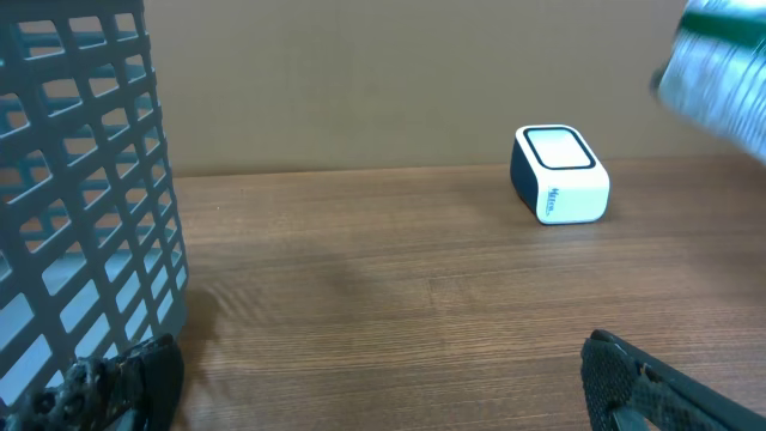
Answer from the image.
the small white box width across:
0.116 m
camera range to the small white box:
0.449 m
